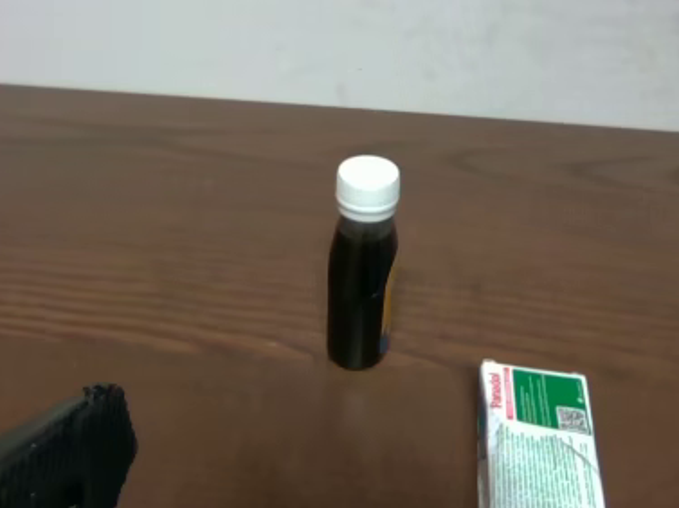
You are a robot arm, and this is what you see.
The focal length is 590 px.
Question: Give the along-axis distance from the fingertip plane to the white cap.
a: 17.3 centimetres
b: 60.5 centimetres
c: 32.3 centimetres
Answer: a

Question: What is the depth gap between the gripper fingertips and the green-and-white box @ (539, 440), along the approach direction only?
a: 18.8 centimetres
b: 10.9 centimetres
c: 6.4 centimetres
Answer: b

Question: Relative to the gripper, how far over to the left or right is the green-and-white box?
a: left 6.2 centimetres
b: right 6.2 centimetres
Answer: b

Question: Right or left: which way to slide the gripper toward the white cap?
a: left
b: right
Answer: a

Question: From the wrist camera's point of view, how high or low is the green-and-white box relative to the gripper's aim?
a: up 12.9 centimetres
b: down 12.9 centimetres
Answer: b

